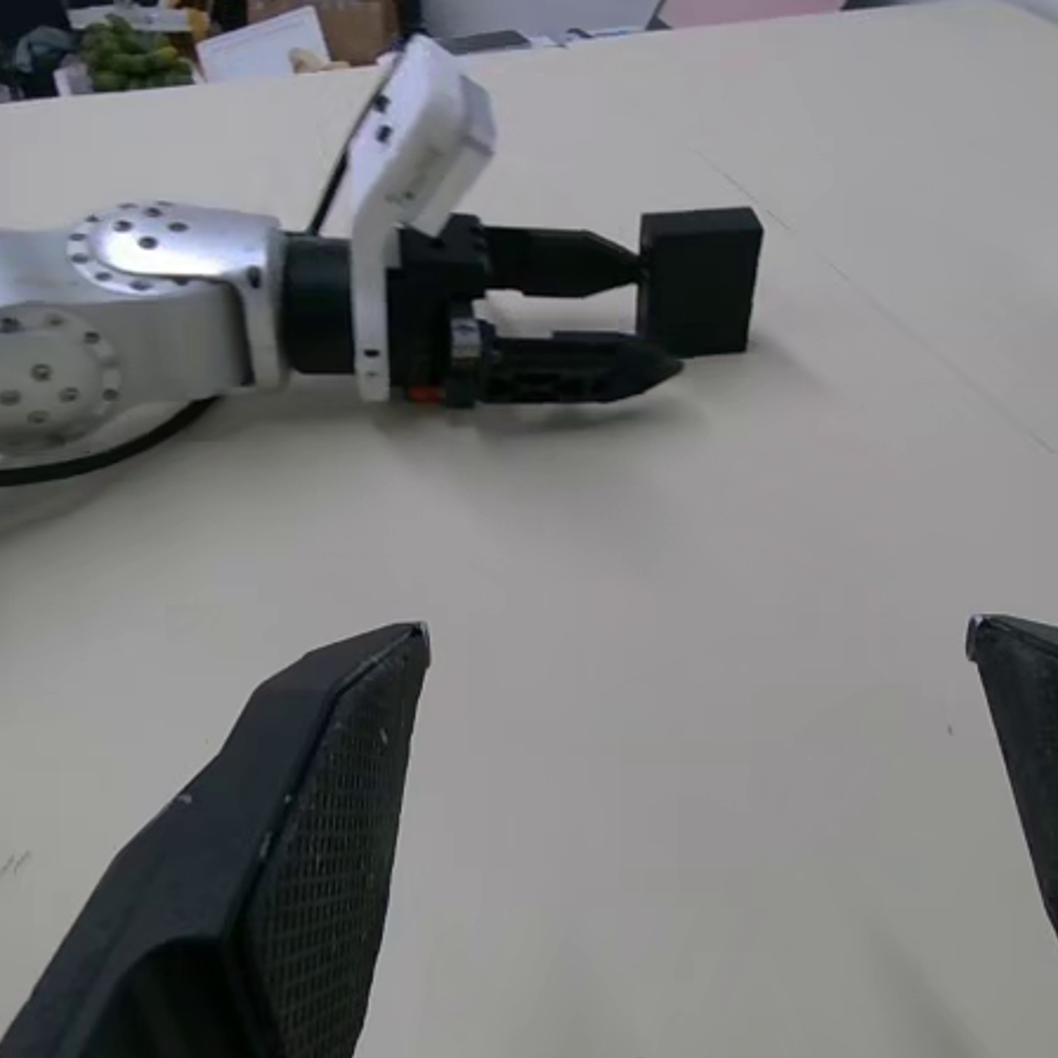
depth at the box - 357 mm
the box grasp width - 45 mm
